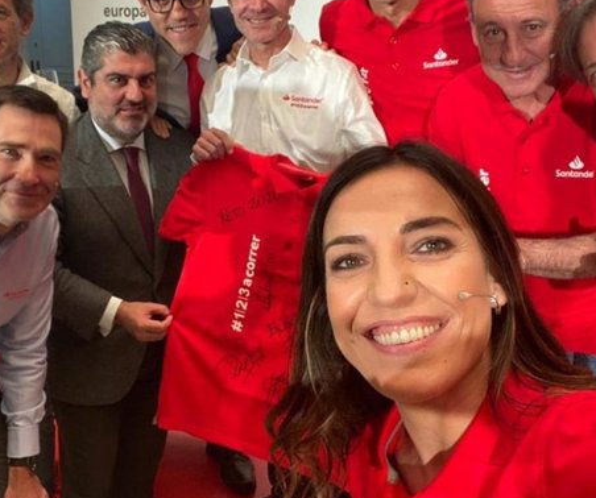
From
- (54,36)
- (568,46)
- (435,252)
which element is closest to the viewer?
(435,252)

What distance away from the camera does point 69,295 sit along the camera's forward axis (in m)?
1.75

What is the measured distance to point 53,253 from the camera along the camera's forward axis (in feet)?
5.52

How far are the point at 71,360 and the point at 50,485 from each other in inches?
25.5

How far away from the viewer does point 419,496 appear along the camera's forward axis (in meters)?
0.82

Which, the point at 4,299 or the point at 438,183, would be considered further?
the point at 4,299

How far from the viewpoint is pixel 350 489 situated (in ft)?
3.50

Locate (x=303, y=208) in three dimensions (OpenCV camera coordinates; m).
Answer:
(0.02, -0.10, 1.65)

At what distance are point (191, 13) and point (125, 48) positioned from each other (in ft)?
0.88

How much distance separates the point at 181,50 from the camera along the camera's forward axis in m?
1.92

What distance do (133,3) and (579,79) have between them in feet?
7.09

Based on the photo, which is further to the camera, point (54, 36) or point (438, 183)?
point (54, 36)

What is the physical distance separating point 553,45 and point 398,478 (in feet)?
2.94

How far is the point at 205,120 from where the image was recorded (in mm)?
1959

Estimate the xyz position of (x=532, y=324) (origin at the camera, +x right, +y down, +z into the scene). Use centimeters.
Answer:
(33, 11, 89)

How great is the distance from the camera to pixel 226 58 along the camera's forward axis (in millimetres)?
1952

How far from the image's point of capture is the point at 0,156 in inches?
58.2

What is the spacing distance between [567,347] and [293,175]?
2.53 feet

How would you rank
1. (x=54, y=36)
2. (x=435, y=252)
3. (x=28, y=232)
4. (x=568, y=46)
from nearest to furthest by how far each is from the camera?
(x=435, y=252) → (x=568, y=46) → (x=28, y=232) → (x=54, y=36)

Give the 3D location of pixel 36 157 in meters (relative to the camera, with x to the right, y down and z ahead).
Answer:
(-0.59, -0.21, 1.49)

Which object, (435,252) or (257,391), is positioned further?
(257,391)

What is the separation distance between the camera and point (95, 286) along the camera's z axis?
5.82 ft

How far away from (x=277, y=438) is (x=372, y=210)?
1.53 ft
